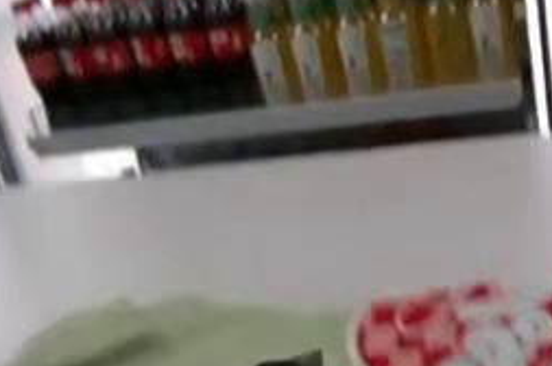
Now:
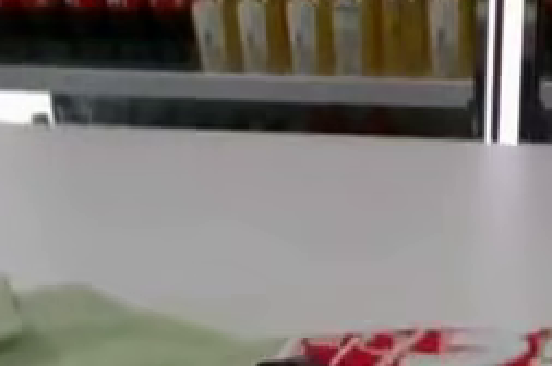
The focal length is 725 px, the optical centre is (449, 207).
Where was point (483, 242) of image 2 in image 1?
[533, 222]
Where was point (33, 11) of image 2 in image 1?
[112, 76]
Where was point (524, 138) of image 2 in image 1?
out of view
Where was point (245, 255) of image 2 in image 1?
[321, 260]
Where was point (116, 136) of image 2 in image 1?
[199, 174]
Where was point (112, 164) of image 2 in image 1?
[198, 198]
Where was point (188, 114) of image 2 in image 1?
[261, 150]
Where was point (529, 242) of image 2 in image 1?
out of view
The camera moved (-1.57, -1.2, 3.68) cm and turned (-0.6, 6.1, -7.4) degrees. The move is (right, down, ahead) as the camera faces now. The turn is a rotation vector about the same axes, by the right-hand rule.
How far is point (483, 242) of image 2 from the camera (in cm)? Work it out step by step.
Same point in image 1: (533, 222)
Lens distortion: small
With the camera's turn undone = (533, 222) rotated by (0.6, -6.1, 7.4) degrees = (454, 220)
Parallax in x = 454 − 483 = -29 px
Pixels from centre = 454 − 449 = 5 px
Depth = (focal length × move right − pixels from centre × move ahead) ÷ parallax = (725 × (-1.57) − 5 × 3.68) ÷ (-29) = (-1138.25 − 18.4) ÷ (-29) = -1156.65 ÷ (-29) = 39.9 cm
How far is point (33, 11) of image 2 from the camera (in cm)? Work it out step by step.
Same point in image 1: (112, 76)
Lens distortion: small
With the camera's turn undone = (112, 76) rotated by (0.6, -6.1, 7.4) degrees = (34, 10)
Parallax in x = 34 − 33 = 1 px, too small to triangulate
Depth ≈ 112.4 cm
